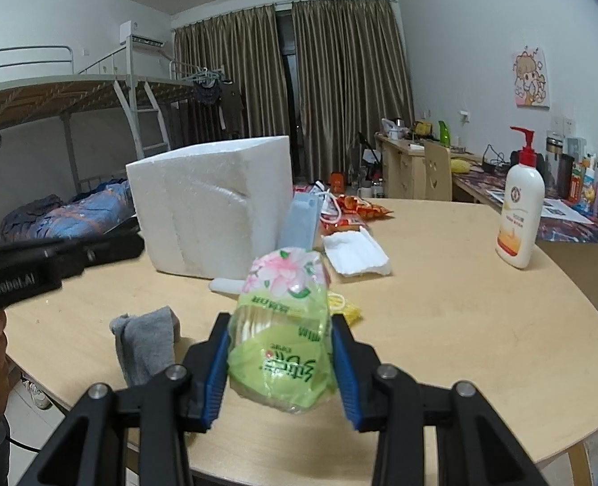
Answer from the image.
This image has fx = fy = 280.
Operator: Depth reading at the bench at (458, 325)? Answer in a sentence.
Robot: The camera is 0.23 m from the bench at (458, 325).
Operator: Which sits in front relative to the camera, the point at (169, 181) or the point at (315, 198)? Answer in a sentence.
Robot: Pretty sure it's the point at (169, 181).
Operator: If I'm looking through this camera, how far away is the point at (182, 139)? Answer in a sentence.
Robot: The depth is 3.72 m.
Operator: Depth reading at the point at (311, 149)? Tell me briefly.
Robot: Roughly 3.58 m.
